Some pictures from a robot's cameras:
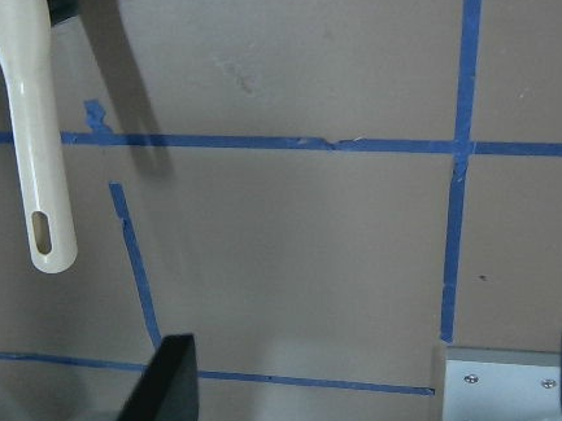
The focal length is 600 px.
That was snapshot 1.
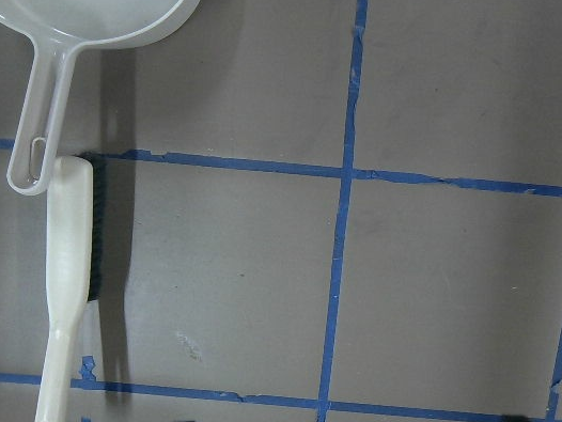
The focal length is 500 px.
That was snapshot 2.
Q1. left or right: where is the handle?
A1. left

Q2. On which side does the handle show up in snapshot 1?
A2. left

